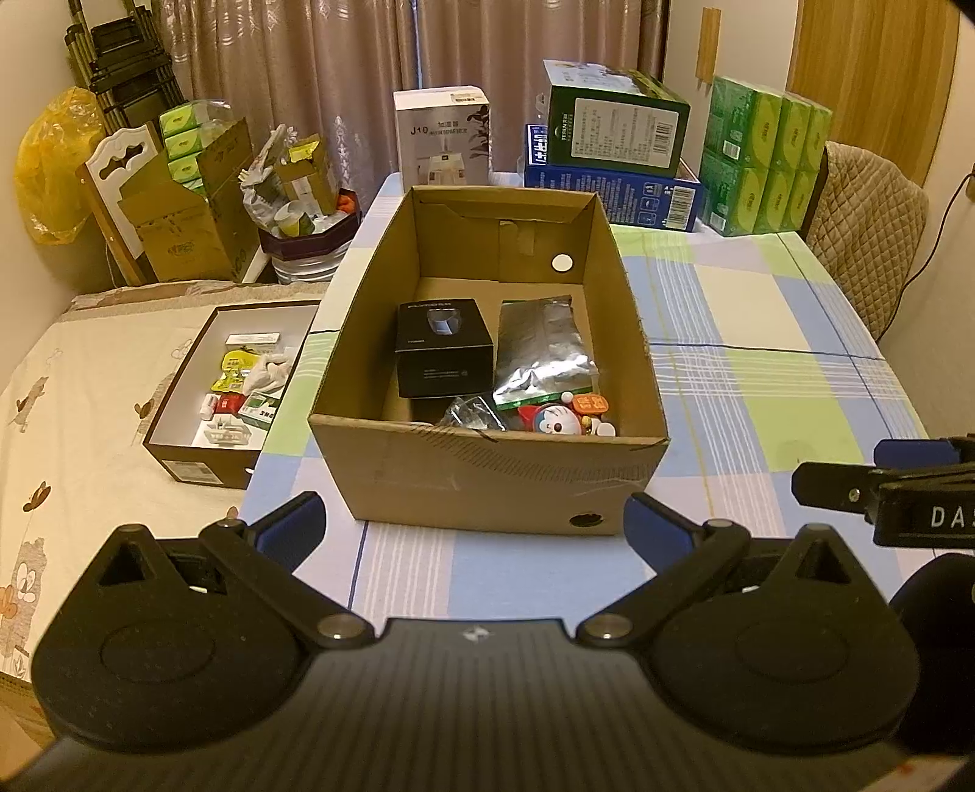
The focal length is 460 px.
camera-frame move from the cardboard box at <485, 245> to the blue box at <634, 199>: 23.1 centimeters right, 11.9 centimeters up and 10.3 centimeters forward
from the camera's view, the blue box at <634, 199> is, relative to the black box at <445, 350>, on the right.
The green box at <610, 119> is the target; the vertical direction the black box at <445, 350> needs to travel in the image is up.
In the image, the green box at <610, 119> is, relative to the black box at <445, 350>, on the right.
Camera depth of the black box at <445, 350> relative to the blue box at <634, 199>: closer.
